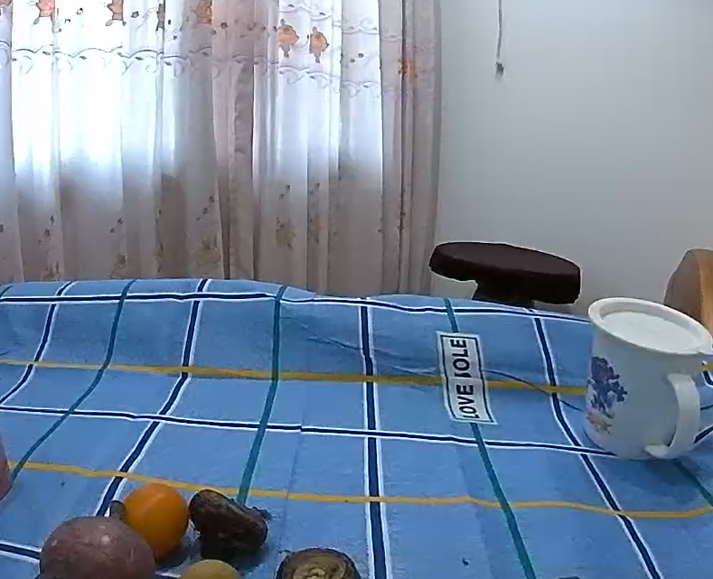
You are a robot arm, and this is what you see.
Need depth of the point at (459, 452) from the camera. Tell me briefly.
About 0.36 meters.
What's the camera depth reading for the point at (63, 204)? Tell me briefly.
Roughly 1.25 meters.
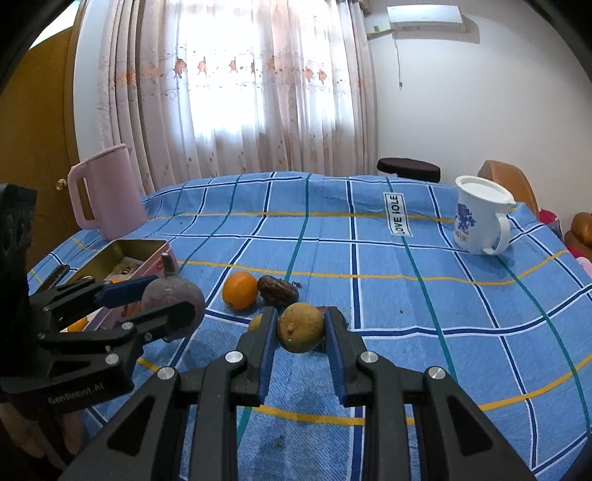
Need depth of the point at (333, 242) from the camera. Tell me briefly.
About 0.32 meters.
What's the camera depth reading for the point at (121, 225)? Tell me briefly.
Roughly 0.42 meters.
